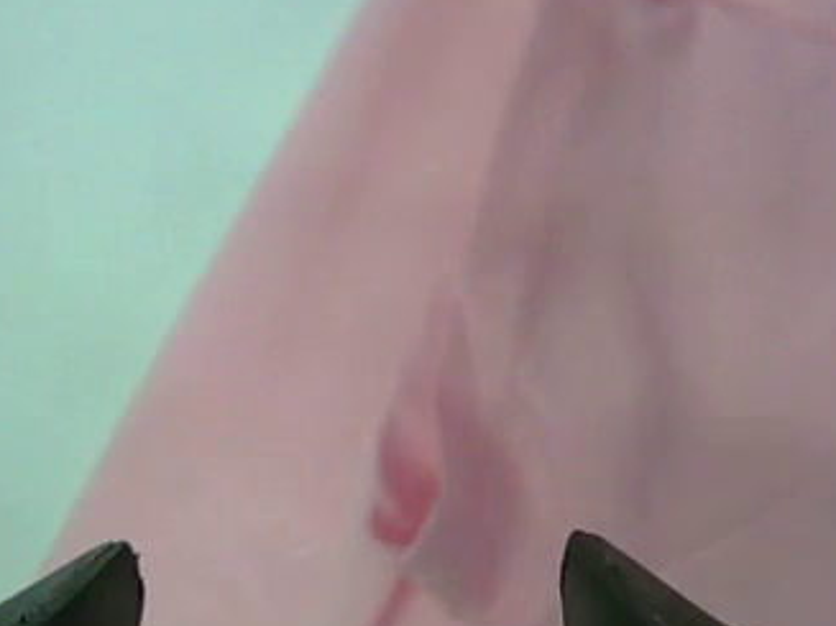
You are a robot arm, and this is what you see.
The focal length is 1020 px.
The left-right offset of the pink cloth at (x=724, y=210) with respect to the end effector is 8.2 centimetres right.
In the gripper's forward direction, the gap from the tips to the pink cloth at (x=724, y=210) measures 10.1 centimetres.
